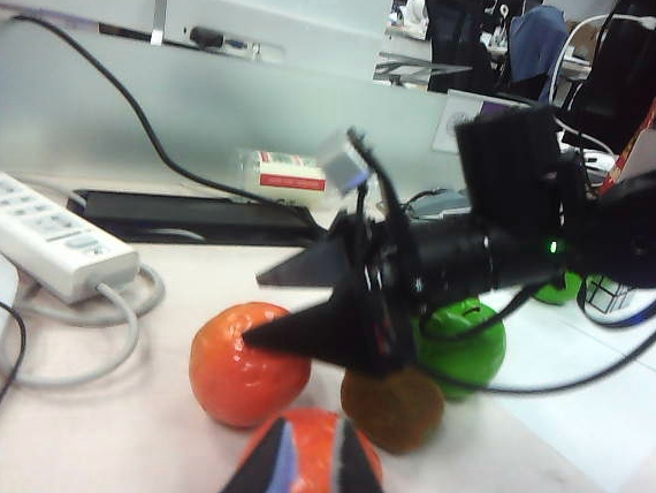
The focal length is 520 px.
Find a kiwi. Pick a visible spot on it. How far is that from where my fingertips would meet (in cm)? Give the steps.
Where the fingertips would meet: pixel (313, 427), depth ~ 9.5 cm
Kiwi: pixel (396, 411), depth ~ 33.3 cm
Ahead = object depth - fingertip depth = 33.3 - 9.5 = 23.8 cm
Right of the fingertips ~ 3.0 cm
Down from the fingertips ~ 8.5 cm
Straight-line distance = sqrt(ahead**2 + right**2 + down**2) = sqrt(23.8**2 + 3.0**2 + 8.5**2) = 25.4 cm
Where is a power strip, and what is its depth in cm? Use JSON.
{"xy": [61, 250], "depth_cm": 39.6}
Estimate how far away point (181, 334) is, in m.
0.408
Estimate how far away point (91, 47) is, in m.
0.545
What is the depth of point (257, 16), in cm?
73.0
